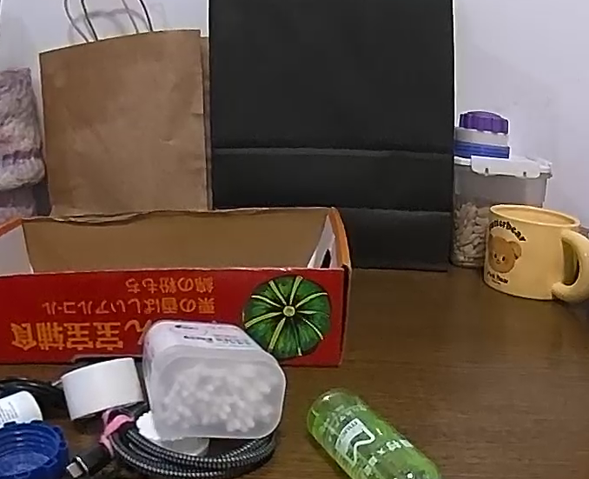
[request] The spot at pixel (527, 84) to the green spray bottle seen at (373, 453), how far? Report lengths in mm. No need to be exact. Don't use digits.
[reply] Six hundred fourteen millimetres
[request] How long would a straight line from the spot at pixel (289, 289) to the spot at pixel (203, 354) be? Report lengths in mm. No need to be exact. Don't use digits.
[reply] One hundred twenty-one millimetres
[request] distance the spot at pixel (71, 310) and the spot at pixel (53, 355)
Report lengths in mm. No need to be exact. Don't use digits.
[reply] Forty millimetres
